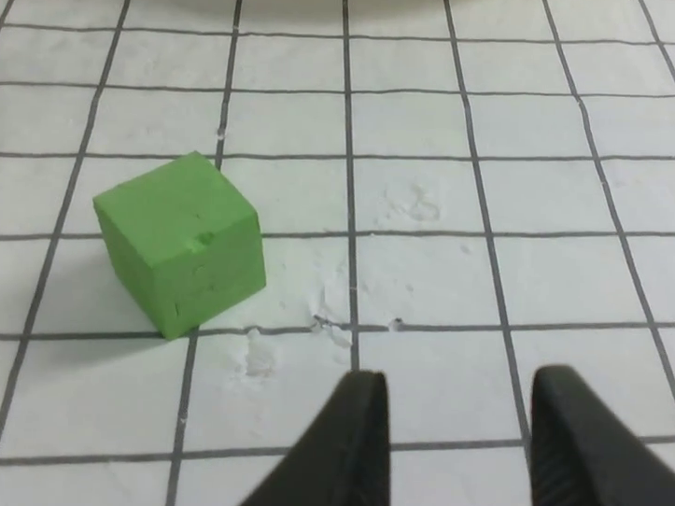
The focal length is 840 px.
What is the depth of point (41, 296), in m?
0.259
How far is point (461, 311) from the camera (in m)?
0.266
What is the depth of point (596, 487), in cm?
8.3
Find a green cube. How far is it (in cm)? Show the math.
Pixel: (182, 243)
Opposite edges: (151, 170), (219, 313)
Size in pixels = √((219 − 151)² + (313 − 170)²) = 158 px
Physical size ≈ 4.7 cm
Depth = focal length × physical size ÷ size in pixels = 840 × 4.7 ÷ 158 = 25.0 cm
